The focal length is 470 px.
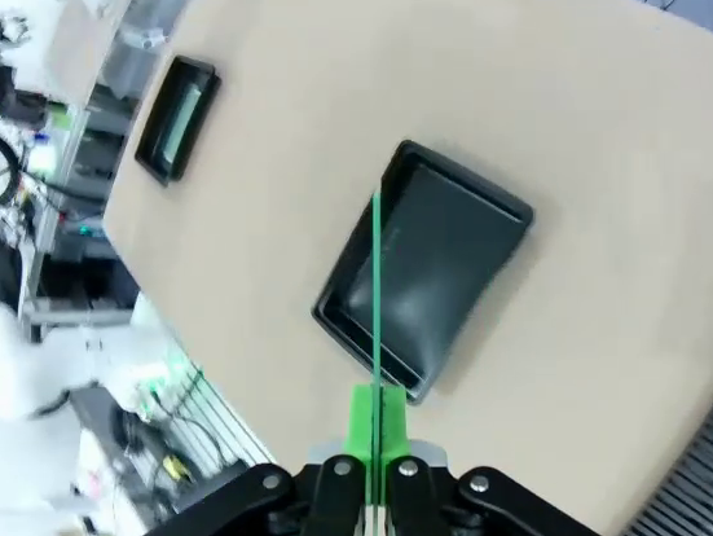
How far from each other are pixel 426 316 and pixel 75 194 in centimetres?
170.5

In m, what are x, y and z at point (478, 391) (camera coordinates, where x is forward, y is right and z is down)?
(0.372, 0.103, 0.104)

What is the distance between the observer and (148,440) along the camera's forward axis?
86.0cm

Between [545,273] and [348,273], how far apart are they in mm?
181

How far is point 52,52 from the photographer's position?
1.823 metres

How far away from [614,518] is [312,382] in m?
0.324

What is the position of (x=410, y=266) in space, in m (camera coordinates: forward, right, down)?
(0.419, 0.049, -0.002)

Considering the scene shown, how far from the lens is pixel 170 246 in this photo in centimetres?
66.4

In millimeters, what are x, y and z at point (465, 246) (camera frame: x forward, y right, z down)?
(388, 93, -19)

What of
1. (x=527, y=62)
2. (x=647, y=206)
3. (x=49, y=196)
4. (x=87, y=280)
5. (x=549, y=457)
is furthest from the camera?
(x=87, y=280)

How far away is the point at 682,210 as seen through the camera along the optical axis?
0.284 metres

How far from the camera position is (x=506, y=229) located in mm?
366

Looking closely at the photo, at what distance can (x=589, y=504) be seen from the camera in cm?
30.3

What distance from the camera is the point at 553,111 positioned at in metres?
0.350

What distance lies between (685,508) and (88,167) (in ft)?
8.026

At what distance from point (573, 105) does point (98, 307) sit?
9.002 feet

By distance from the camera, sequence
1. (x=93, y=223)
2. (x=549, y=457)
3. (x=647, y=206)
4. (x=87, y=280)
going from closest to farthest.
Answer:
(x=647, y=206) < (x=549, y=457) < (x=93, y=223) < (x=87, y=280)

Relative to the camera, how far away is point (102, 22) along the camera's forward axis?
139.5cm

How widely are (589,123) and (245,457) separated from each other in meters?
0.717

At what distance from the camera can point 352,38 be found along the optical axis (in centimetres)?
48.3

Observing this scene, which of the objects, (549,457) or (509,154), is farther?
(509,154)

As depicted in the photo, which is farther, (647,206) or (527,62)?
(527,62)
